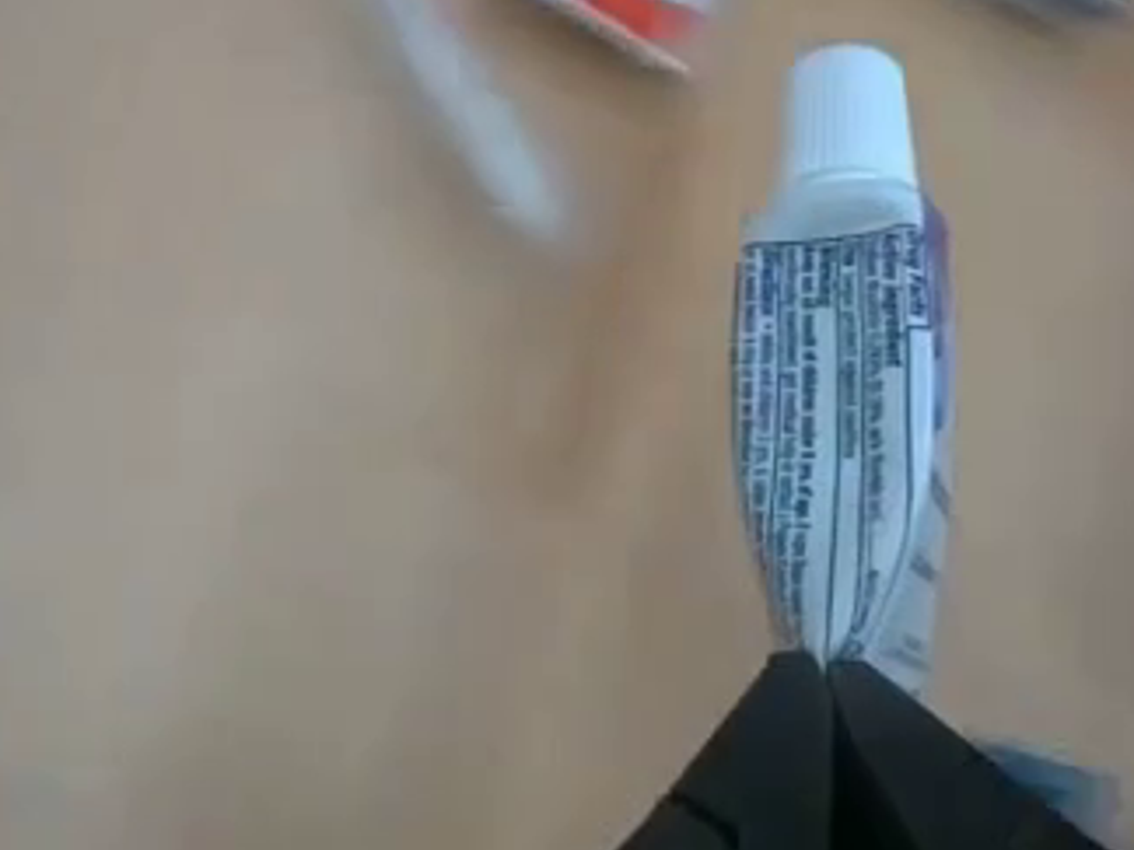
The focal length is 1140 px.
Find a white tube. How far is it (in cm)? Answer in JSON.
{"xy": [841, 397], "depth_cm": 11.6}
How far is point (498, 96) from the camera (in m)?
0.18
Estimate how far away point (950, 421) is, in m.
0.20
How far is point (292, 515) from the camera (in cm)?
15.2
